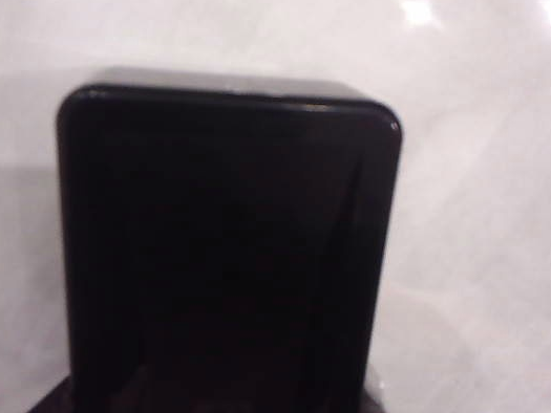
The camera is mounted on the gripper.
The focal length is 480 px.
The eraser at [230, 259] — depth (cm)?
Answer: I'd say 8.4 cm.
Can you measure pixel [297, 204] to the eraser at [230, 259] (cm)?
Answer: approx 1.5 cm
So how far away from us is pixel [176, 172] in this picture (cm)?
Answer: 7.9 cm from the camera.
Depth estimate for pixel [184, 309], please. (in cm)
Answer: Depth: 8.6 cm.
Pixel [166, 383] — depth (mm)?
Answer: It's about 90 mm away.
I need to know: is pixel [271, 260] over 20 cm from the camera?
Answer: nope
